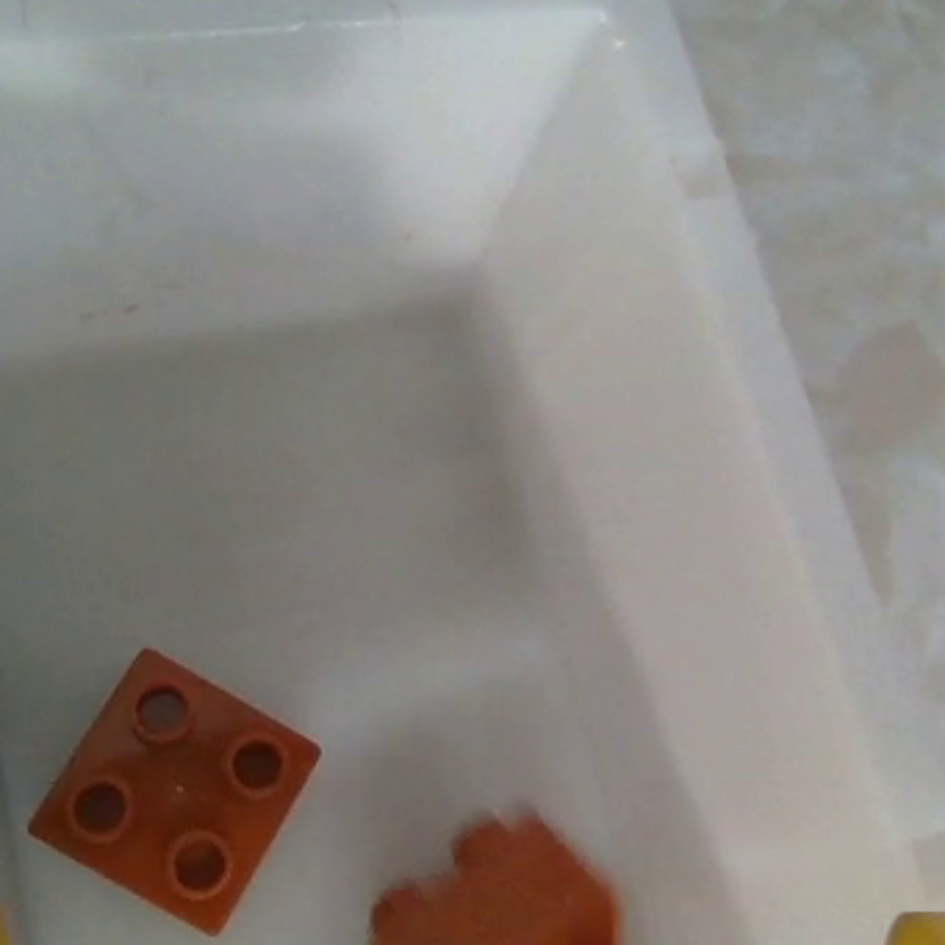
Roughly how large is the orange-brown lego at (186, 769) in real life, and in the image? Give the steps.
True span ≈ 3.1 cm
Endpoints: (121, 883), (231, 694)
Span in pixels = √((231 − 121)² + (883 − 694)²) = 219 px
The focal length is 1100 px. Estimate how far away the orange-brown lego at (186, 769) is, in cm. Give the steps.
Depth = focal length × true span ÷ span in pixels = 1100 × 3.1 ÷ 219 = 15.6 cm
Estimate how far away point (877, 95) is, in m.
0.256
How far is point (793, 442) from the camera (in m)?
0.134
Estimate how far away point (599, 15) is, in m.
0.144
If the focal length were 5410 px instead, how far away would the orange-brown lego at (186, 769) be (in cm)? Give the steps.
Depth = focal length × true span ÷ span in pixels = 5410 × 3.1 ÷ 219 = 76.6 cm
